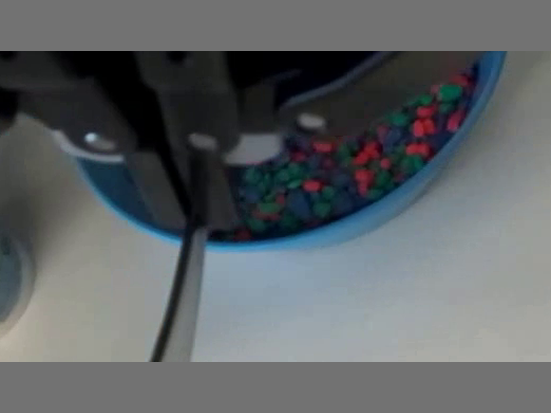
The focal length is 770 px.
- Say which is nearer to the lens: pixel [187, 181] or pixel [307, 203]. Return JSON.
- {"estimate": "pixel [187, 181]"}
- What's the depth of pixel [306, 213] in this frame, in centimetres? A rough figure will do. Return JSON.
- {"estimate_cm": 28}
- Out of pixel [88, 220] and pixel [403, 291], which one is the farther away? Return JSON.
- {"estimate": "pixel [88, 220]"}
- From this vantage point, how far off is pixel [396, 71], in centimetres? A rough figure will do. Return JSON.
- {"estimate_cm": 11}
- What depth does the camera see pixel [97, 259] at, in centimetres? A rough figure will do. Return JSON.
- {"estimate_cm": 35}
